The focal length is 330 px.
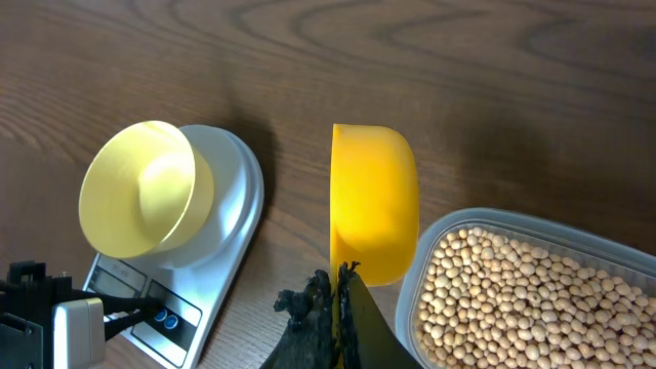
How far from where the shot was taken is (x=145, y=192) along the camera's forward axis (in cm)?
32.5

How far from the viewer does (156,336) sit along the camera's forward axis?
0.998 ft

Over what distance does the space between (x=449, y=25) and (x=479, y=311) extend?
270 mm

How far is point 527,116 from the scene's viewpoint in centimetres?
28.6

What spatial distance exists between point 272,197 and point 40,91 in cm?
42.2

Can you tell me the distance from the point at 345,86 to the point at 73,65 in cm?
41.8

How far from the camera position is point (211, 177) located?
0.30 meters

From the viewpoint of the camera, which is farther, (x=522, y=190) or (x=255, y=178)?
(x=255, y=178)

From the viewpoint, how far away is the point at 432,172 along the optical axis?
29.4 centimetres

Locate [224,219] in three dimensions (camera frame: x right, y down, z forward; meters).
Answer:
(-0.088, 0.033, 0.294)

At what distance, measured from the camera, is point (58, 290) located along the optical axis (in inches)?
7.69

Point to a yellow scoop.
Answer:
(373,200)

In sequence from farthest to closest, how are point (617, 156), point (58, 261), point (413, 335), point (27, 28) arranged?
1. point (27, 28)
2. point (58, 261)
3. point (617, 156)
4. point (413, 335)

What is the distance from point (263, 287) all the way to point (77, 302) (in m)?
0.14

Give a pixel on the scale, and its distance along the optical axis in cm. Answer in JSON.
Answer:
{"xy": [231, 215], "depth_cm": 29.5}

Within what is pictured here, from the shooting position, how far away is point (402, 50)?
0.34 m

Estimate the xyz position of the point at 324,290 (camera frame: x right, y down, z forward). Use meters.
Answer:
(0.000, 0.028, 0.088)

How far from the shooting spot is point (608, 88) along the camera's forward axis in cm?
27.4

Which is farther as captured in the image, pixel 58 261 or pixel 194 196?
pixel 58 261
